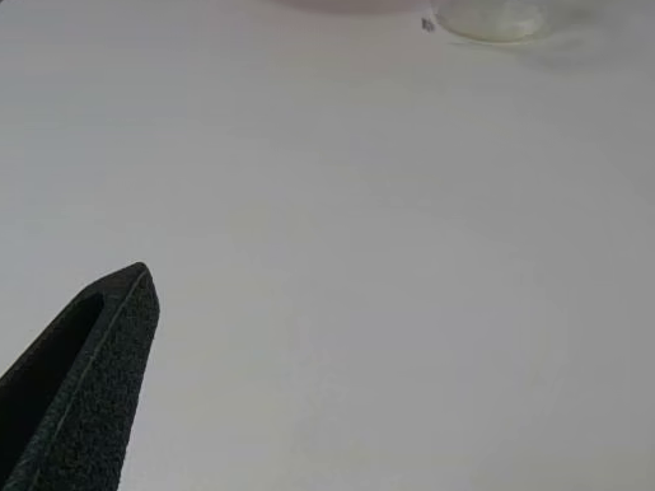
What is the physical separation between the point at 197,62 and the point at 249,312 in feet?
0.613

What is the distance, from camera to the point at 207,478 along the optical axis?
0.252 m

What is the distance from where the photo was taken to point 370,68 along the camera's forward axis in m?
0.438

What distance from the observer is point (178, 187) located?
365 millimetres

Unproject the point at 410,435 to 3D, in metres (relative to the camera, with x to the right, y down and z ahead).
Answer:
(0.027, 0.061, 0.260)

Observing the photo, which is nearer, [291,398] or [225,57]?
[291,398]

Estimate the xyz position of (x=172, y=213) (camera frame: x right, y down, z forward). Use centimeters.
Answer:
(-6.3, -1.3, 35.2)

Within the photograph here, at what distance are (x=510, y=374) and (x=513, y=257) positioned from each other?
6.1 centimetres

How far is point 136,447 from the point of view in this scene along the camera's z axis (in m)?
0.261

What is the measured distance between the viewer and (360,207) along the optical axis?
35.1 centimetres

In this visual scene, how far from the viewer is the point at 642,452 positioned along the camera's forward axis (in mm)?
249

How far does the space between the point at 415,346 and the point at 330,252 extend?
0.060 metres

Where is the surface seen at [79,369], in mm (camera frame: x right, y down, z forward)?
(-28, 14, 96)

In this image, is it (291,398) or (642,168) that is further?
(642,168)

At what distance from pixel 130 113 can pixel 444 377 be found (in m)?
0.216

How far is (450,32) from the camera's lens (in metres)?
0.467

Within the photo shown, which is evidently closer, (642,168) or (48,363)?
(48,363)

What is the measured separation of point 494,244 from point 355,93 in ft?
0.427

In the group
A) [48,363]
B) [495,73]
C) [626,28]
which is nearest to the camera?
[48,363]

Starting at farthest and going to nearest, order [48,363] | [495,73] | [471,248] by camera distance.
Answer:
[495,73], [471,248], [48,363]

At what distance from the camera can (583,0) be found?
0.497 meters

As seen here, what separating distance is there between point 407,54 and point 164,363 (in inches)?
9.35

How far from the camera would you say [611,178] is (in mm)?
361
